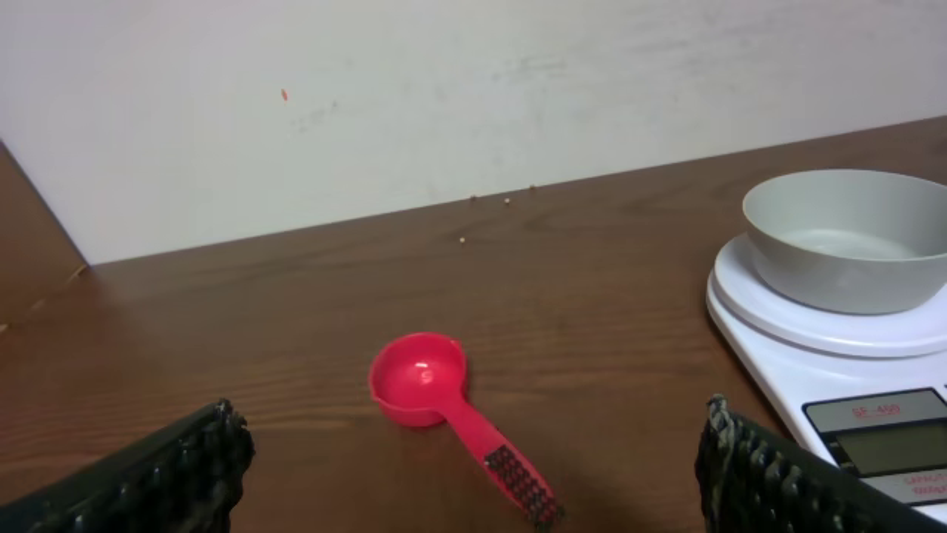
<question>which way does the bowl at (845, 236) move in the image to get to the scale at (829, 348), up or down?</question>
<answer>down</answer>
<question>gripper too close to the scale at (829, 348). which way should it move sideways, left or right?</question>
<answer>left</answer>
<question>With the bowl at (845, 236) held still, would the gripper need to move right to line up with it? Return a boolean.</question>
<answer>true</answer>
